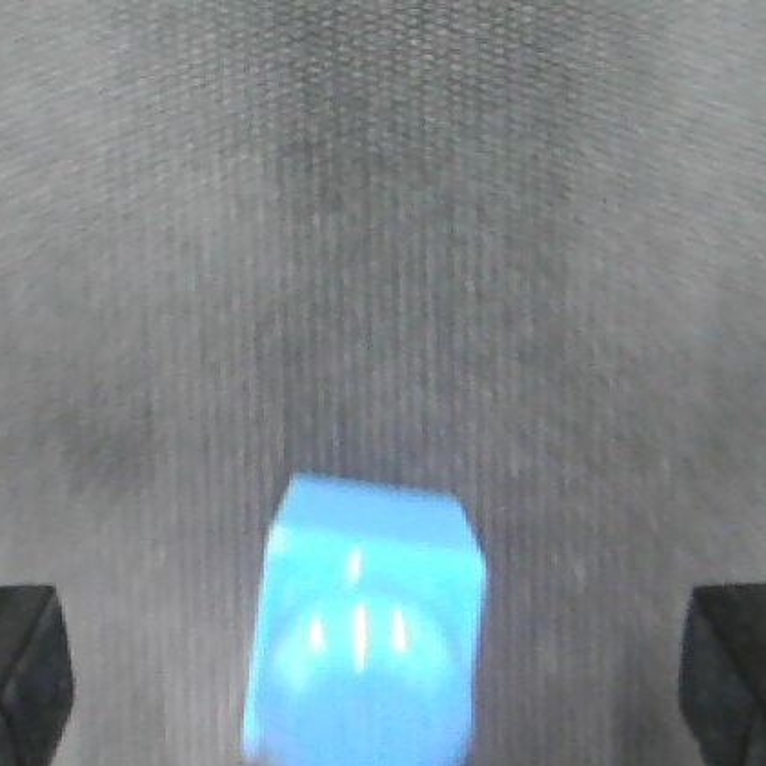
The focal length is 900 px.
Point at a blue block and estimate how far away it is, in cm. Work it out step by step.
Pixel: (359, 710)
Edge pixels: (256, 640), (474, 669)
Apparent size = √((474 - 256)² + (669 - 640)²) = 220 px
Actual size ≈ 3.1 cm
Distance from the camera = focal length · actual size / apparent size = 900 · 3.1 / 220 = 12.7 cm
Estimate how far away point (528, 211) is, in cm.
16.1
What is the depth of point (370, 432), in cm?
16.5
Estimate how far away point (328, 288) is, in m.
0.162
